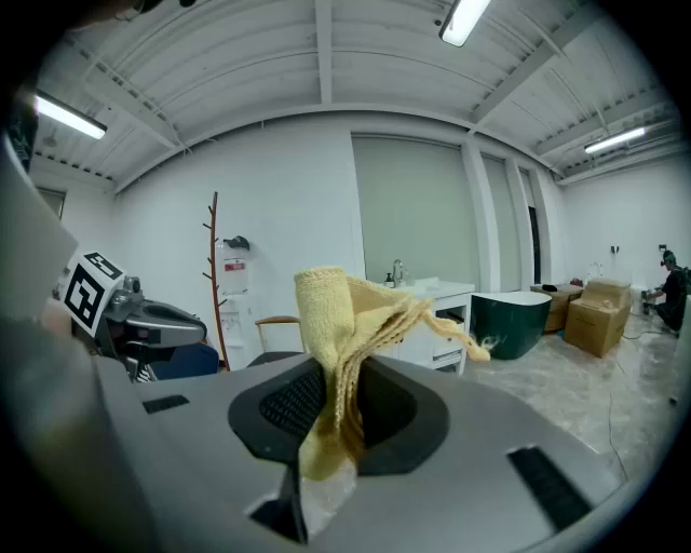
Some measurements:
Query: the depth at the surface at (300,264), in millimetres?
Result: 1483 millimetres
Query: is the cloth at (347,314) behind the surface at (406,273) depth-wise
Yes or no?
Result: no
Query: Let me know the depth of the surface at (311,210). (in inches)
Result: 58.3 inches
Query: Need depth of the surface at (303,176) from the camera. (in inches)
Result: 57.7 inches
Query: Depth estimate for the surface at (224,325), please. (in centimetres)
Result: 116.2 centimetres
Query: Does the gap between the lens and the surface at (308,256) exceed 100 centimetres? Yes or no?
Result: yes
